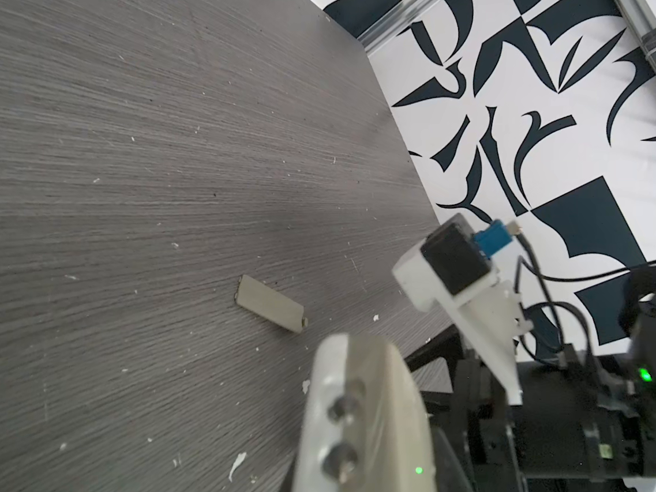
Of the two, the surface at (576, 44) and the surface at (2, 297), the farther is the surface at (576, 44).
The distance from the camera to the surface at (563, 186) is 67.5 cm.
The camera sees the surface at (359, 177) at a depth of 52.7 cm.
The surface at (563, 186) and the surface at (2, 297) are 77.0 cm apart.
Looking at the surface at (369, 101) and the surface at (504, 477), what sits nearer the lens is the surface at (504, 477).
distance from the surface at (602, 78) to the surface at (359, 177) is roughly 49.3 cm
